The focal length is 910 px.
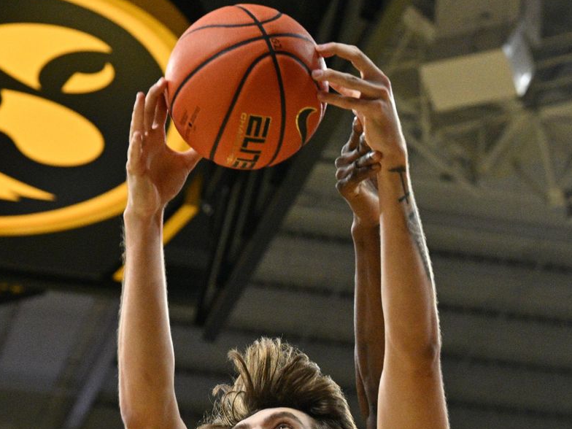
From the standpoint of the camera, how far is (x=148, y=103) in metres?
2.44

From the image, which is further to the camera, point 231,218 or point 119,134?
point 231,218

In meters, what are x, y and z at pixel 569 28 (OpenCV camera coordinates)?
(2.71, -1.78, 8.71)

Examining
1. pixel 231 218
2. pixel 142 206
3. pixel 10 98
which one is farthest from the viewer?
pixel 231 218

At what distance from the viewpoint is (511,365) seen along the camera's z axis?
1465cm

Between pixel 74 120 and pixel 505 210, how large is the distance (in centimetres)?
819

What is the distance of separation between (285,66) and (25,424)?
46.1 ft

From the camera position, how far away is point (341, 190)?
93.7 inches

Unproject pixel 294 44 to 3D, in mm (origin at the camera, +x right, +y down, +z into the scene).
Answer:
(23, -460, 2460)

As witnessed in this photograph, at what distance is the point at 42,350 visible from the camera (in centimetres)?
1432

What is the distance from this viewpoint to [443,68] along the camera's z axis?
25.1 feet

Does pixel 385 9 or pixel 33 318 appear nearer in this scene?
pixel 385 9

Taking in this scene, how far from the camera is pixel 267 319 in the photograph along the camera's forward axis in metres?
13.9

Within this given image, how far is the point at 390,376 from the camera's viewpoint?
1.90 m

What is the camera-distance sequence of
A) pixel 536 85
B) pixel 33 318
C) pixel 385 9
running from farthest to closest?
pixel 33 318, pixel 536 85, pixel 385 9

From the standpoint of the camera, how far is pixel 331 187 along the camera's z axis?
11655mm

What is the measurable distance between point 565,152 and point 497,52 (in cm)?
281

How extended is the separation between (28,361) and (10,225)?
9.51 m

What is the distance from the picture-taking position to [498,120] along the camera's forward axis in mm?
9198

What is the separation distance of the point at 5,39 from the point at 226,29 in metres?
2.25

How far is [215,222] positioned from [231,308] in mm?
657

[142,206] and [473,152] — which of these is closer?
[142,206]

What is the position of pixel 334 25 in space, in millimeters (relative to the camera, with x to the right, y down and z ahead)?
(230, -893, 4311)
